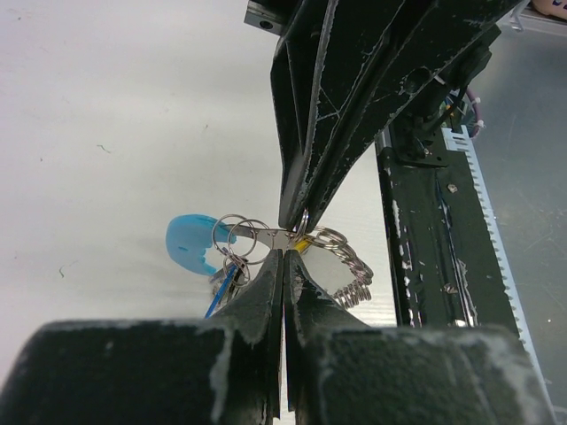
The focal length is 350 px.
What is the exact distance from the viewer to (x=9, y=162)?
334mm

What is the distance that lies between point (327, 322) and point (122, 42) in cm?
48.7

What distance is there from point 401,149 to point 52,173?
382mm

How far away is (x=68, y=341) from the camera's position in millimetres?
33

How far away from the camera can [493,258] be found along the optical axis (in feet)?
1.23

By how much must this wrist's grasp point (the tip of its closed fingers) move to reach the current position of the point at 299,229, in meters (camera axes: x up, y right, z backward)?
(0.011, 0.007, -0.001)

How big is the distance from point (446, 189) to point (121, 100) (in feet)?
1.29

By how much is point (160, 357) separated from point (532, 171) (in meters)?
0.54

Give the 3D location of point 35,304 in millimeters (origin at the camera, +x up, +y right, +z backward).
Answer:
(-76, -208, -280)

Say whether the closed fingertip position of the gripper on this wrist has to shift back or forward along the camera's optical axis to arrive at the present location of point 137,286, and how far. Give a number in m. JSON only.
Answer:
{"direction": "forward", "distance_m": 0.152}

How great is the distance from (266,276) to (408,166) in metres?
0.36

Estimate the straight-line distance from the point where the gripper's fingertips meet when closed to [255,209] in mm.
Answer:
212

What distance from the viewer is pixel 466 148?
45.4cm

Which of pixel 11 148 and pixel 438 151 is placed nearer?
pixel 11 148

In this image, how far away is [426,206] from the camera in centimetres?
39.6

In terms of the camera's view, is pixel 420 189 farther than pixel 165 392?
Yes

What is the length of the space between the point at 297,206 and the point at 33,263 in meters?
0.27

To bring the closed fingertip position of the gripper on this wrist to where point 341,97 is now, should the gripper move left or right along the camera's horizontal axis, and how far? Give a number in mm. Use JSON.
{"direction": "right", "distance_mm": 20}

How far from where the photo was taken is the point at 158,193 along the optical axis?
0.35m

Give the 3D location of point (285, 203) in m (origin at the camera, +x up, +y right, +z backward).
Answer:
(0.004, -0.001, -0.151)

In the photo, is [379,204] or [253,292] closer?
[253,292]

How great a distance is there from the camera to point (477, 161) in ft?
1.46

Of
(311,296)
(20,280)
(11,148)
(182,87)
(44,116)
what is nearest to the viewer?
(311,296)

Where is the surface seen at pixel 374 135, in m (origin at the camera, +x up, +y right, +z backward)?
(0.028, 0.031, -0.125)

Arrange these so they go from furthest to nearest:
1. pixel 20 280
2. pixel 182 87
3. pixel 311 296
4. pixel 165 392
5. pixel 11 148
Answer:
1. pixel 182 87
2. pixel 11 148
3. pixel 20 280
4. pixel 311 296
5. pixel 165 392

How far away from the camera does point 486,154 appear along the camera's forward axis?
455 mm

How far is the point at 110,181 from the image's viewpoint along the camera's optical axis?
0.34 m
